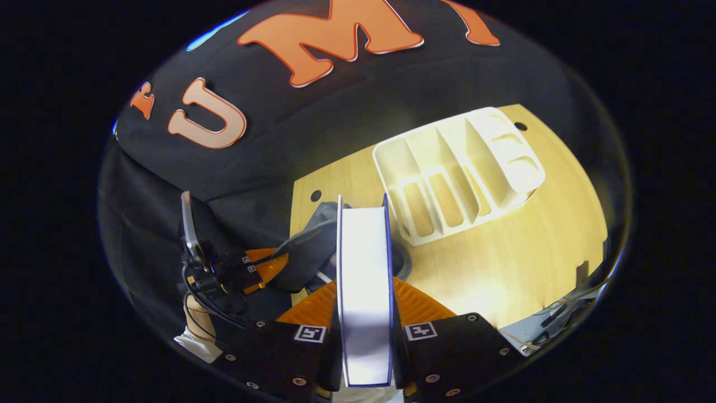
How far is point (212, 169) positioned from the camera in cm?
58.6

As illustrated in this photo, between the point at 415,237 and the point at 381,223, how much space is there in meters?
0.38

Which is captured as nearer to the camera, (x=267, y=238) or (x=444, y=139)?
(x=444, y=139)

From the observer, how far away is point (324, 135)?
21.70 inches

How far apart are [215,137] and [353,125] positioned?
0.49m

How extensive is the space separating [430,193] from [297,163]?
1.746ft

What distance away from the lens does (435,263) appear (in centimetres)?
41.5

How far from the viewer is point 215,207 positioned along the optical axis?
78.0cm

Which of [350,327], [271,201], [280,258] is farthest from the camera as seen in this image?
[271,201]

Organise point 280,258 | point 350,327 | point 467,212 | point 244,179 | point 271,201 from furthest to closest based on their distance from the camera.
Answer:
point 271,201
point 244,179
point 467,212
point 280,258
point 350,327

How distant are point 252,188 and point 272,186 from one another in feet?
0.35

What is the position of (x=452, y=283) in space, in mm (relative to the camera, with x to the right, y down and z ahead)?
(235, 220, 368)

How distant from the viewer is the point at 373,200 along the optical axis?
0.62 metres

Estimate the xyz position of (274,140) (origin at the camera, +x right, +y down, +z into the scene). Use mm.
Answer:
(-289, -256, 524)

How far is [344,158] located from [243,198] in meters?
0.63

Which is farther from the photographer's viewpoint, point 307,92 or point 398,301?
point 307,92

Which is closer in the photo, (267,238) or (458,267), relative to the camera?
(458,267)

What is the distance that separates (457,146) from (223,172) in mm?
901

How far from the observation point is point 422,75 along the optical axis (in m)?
0.34

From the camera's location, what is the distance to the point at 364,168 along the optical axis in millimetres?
680

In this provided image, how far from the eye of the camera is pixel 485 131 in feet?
0.98

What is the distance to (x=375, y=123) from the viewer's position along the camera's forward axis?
21.02 inches

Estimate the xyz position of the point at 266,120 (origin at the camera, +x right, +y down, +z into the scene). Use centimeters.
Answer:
(-27.6, -29.2, 42.4)
